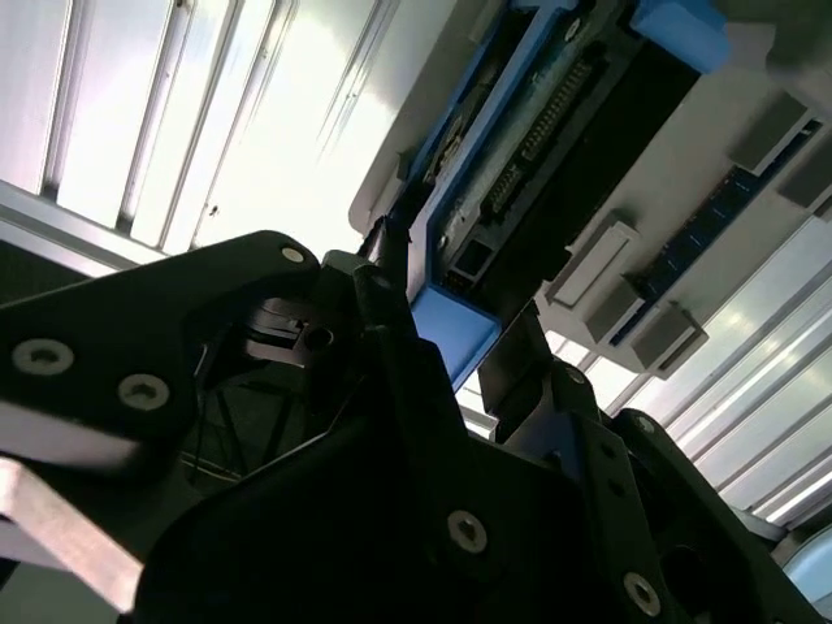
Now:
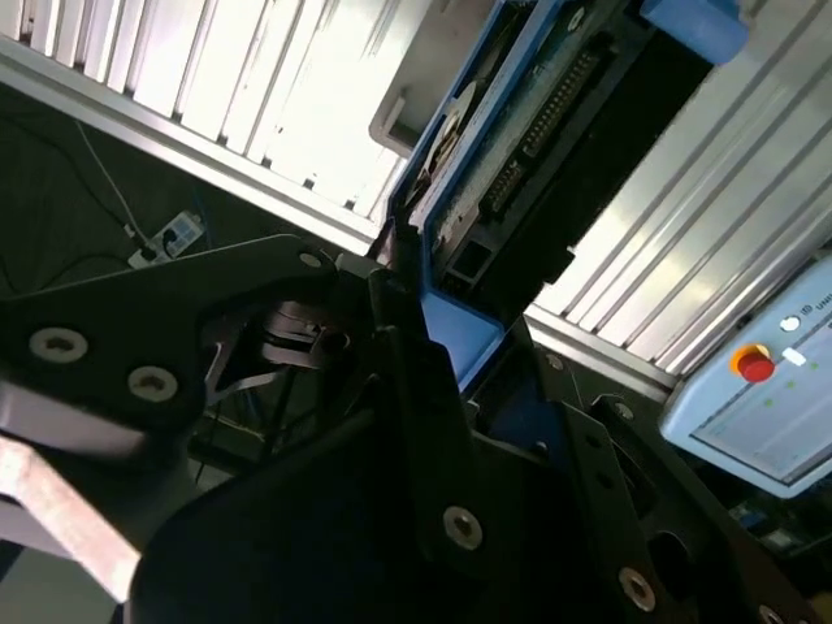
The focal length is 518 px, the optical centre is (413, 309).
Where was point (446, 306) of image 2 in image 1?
moved
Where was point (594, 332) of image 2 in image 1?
hidden
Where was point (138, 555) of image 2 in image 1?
on the gripper
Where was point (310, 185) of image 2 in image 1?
hidden
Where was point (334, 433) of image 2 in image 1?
on the gripper
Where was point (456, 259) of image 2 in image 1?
moved
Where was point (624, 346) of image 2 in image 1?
hidden
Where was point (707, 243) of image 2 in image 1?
out of view
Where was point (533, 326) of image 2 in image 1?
hidden
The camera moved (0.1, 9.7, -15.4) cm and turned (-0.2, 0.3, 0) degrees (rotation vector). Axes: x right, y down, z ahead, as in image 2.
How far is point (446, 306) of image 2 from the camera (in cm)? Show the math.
Same point in image 1: it moved, so can't triangulate
Depth ≈ 11.3 cm
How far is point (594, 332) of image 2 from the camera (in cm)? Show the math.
Same point in image 1: hidden, so can't triangulate
Depth ≈ 53.1 cm
